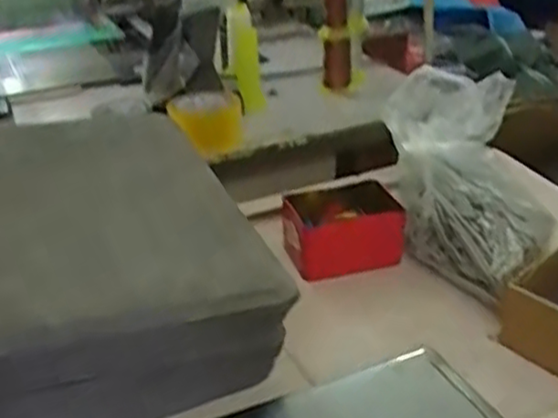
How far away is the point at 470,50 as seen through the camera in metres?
2.200

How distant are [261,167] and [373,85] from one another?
0.316 metres

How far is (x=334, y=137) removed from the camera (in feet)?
3.505

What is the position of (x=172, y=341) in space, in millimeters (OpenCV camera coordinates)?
(-75, 93, 490)

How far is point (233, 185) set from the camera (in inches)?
44.01

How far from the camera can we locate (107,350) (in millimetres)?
469

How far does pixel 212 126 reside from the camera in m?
1.117

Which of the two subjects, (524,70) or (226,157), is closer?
(226,157)

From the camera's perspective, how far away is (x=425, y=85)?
77.6 centimetres

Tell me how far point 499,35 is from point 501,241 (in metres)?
1.549

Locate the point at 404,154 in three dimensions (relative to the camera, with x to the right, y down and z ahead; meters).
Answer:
(0.130, -0.056, 0.739)

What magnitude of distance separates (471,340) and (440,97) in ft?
0.909

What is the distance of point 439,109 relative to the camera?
2.530ft

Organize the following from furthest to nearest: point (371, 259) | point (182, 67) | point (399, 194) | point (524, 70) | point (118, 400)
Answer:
point (524, 70) > point (182, 67) > point (399, 194) > point (371, 259) > point (118, 400)

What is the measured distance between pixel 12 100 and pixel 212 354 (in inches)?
35.61

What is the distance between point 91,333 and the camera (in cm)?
46.1

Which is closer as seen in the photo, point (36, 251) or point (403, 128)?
point (36, 251)

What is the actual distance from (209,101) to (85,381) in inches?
27.76

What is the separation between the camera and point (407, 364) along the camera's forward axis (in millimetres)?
613

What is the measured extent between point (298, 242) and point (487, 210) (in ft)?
0.599

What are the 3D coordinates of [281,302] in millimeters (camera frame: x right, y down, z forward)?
(2, 70, 527)

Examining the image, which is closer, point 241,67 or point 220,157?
point 220,157

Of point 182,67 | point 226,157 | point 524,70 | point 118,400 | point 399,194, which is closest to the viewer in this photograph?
point 118,400
